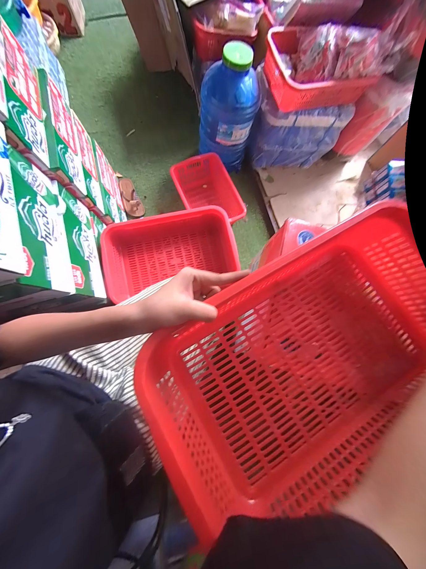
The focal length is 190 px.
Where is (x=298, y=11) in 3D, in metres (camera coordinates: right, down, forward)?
(0.348, -1.112, 0.765)

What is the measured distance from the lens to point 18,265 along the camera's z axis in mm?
352

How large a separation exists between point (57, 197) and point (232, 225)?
0.755 metres

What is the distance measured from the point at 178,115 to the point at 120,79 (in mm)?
395

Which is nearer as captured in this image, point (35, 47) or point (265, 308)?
point (265, 308)

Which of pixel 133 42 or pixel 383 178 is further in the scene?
pixel 133 42

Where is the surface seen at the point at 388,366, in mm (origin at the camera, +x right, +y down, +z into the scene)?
(313, 145, 334)

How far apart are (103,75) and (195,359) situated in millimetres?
1792

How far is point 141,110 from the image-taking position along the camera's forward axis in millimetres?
1132

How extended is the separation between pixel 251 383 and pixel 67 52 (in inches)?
87.81

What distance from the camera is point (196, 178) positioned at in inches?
42.14

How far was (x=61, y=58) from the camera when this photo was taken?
119.9 cm

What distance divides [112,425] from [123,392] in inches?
2.57

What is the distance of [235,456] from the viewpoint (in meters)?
0.281

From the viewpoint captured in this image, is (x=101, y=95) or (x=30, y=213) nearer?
(x=30, y=213)

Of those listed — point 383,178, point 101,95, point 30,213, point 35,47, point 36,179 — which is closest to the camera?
point 30,213

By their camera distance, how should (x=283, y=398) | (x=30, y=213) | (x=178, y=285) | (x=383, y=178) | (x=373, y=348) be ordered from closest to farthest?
(x=178, y=285)
(x=283, y=398)
(x=373, y=348)
(x=30, y=213)
(x=383, y=178)

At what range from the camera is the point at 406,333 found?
1.131 feet

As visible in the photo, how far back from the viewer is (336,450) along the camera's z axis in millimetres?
281

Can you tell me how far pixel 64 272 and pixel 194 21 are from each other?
116.1 centimetres

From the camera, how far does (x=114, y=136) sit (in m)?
1.138

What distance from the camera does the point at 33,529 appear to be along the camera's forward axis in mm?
132

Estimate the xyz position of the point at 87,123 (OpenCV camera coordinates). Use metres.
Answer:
(-0.758, -0.973, 1.132)
